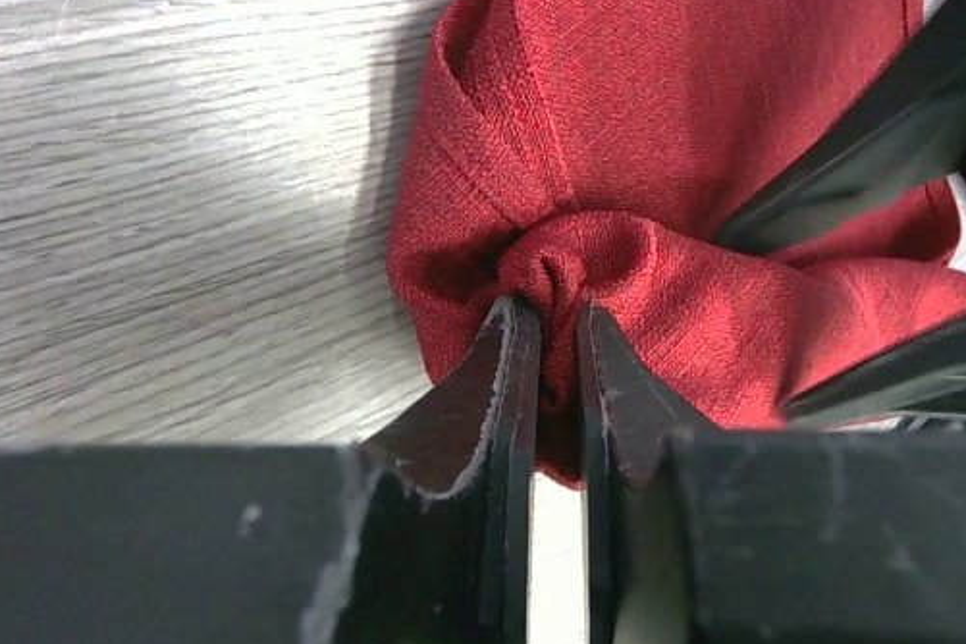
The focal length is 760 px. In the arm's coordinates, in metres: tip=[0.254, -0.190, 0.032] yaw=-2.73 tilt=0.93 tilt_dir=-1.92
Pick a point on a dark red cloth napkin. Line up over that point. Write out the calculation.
Dark red cloth napkin: pixel (689, 24)
Going straight down, the gripper lands at: (491, 293)
Offset right in the picture ≈ 0.061 m
Offset up in the picture ≈ 0.056 m
Picture right, in the arm's axes = (cos(yaw), sin(yaw)) = (cos(-2.73), sin(-2.73)) = (-0.916, -0.400)
Picture up, in the arm's axes = (-sin(yaw), cos(yaw)) = (0.400, -0.916)
Move = offset right · picture right + offset up · picture up = 0.061 · (-0.916, -0.400) + 0.056 · (0.400, -0.916) = (-0.033, -0.076) m
Goal = tip + move = (0.254, -0.190) + (-0.033, -0.076) = (0.221, -0.266) m
Distance to move = √((-0.033)² + (-0.076)²) = 0.083 m
Lined up before the move (within 0.02 m)? 0.083 ≥ 0.02, so no
